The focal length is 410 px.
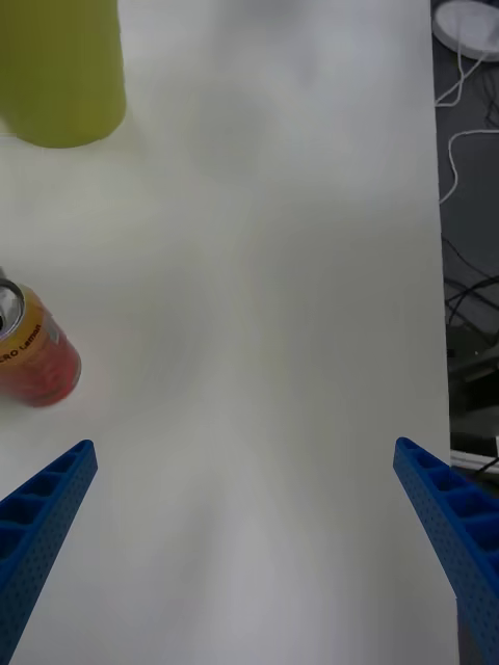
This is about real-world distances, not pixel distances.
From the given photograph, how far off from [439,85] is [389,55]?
1398 mm

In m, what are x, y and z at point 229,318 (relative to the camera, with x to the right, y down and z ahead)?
(-0.019, -0.017, 0.422)

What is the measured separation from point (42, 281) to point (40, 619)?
297 millimetres

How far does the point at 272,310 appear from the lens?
433 millimetres

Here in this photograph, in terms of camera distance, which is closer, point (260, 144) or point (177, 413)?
point (177, 413)

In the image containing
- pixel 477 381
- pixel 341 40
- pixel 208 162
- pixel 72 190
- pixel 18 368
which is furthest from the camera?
pixel 477 381

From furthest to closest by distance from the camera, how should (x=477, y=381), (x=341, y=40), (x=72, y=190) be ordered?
(x=477, y=381)
(x=341, y=40)
(x=72, y=190)

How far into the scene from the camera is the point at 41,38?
382 mm

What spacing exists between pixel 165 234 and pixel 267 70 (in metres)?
0.344

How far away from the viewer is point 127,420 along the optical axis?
0.364 meters

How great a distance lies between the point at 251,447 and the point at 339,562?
11.9cm

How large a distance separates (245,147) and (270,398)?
1.122ft

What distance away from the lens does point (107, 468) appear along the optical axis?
0.345m

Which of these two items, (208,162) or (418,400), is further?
(208,162)

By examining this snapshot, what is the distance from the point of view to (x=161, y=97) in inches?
22.09

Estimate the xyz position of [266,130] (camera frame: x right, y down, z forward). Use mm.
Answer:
(25, -278, 554)

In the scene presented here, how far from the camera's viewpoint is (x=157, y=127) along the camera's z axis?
0.535 meters

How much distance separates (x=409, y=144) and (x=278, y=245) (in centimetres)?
27.6

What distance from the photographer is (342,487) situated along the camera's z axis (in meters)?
0.363

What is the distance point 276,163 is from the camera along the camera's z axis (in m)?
0.529

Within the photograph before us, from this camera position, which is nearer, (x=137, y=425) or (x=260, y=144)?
(x=137, y=425)

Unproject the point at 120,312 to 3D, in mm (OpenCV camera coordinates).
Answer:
(-129, -22, 410)

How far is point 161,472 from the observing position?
1.145 ft
